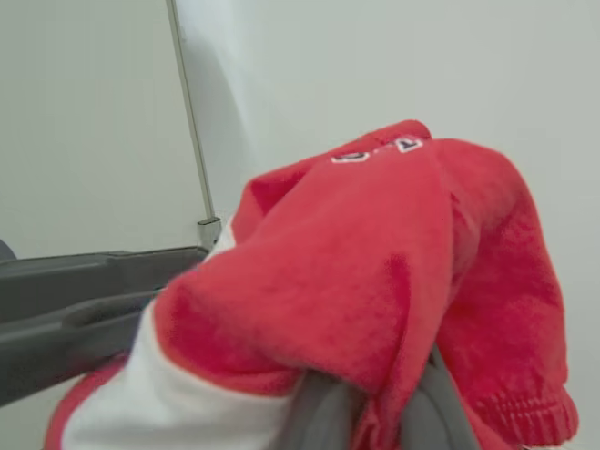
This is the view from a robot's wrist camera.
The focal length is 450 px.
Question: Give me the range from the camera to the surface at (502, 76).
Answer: The surface at (502, 76) appears at a camera distance of 574 mm.

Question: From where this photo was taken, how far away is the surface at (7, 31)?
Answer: From the viewpoint of this photo, the surface at (7, 31) is 632 mm away.

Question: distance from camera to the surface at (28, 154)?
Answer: The distance from the camera to the surface at (28, 154) comes out to 664 mm.

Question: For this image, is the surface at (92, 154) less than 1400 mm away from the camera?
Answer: yes

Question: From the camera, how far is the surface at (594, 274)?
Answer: From where the picture was taken, the surface at (594, 274) is about 530 mm away.

